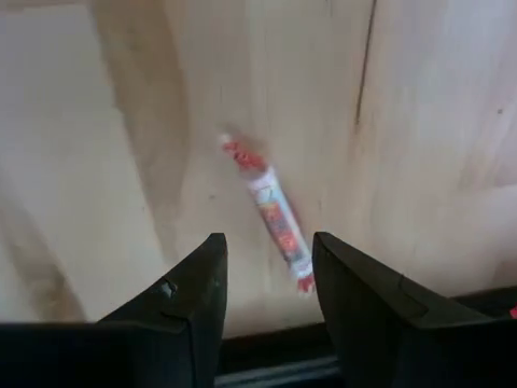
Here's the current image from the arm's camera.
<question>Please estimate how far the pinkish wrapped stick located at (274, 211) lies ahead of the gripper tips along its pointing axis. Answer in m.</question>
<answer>0.038</answer>
